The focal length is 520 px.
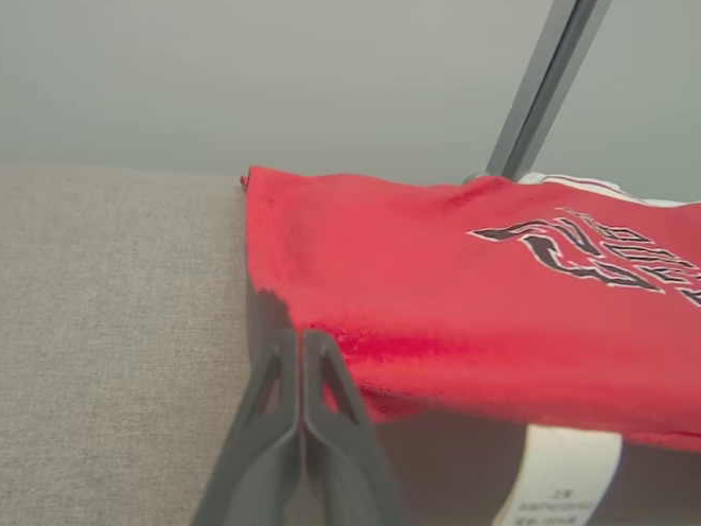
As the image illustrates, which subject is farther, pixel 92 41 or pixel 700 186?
pixel 700 186

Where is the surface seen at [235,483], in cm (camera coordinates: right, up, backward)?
(-1.5, -2.9, -6.6)

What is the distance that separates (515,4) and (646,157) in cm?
32.1

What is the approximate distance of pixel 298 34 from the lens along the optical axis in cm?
58.7

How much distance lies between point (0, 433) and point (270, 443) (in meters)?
0.171

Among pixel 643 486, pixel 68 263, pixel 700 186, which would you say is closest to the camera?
pixel 643 486

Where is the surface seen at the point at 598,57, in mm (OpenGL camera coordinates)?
(303, 251, -682)

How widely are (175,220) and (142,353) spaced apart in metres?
0.118

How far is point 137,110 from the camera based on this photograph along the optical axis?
1.963 feet

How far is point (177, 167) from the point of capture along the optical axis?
0.646 metres

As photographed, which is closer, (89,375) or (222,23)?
(89,375)

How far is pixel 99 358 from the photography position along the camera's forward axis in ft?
0.721

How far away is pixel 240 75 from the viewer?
60.1 centimetres

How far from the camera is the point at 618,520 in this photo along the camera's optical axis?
0.208 metres

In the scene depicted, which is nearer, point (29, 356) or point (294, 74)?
point (29, 356)

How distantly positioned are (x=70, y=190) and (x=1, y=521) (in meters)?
0.234

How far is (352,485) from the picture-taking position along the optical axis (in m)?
0.067

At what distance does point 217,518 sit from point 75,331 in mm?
204

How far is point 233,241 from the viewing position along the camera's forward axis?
1.025ft

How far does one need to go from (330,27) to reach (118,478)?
1.756 feet

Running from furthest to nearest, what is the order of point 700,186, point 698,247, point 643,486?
1. point 700,186
2. point 698,247
3. point 643,486

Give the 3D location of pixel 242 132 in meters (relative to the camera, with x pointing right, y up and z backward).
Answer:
(-0.133, 0.159, -0.641)

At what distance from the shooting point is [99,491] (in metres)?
0.175
